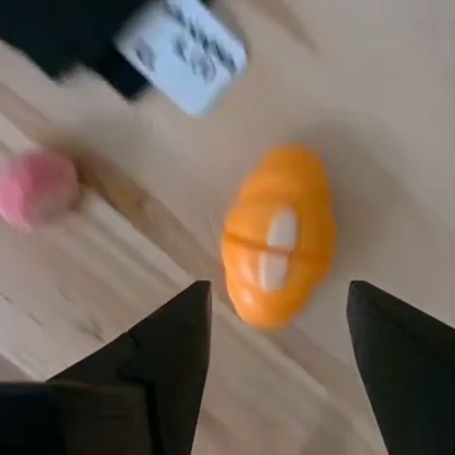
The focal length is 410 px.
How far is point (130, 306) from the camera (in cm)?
18.8
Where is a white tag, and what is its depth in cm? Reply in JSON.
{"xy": [176, 43], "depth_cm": 16.3}
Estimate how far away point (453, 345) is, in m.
0.070
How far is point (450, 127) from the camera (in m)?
0.174
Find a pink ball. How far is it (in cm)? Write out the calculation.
Position in the image: (36, 182)
Edge pixels: (20, 155), (52, 219)
Span in the image = √((52 - 20)² + (219 - 155)²) = 72 px
True span ≈ 2.6 cm
Depth = focal length × true span / span in the image = 410 × 2.6 / 72 = 14.8 cm
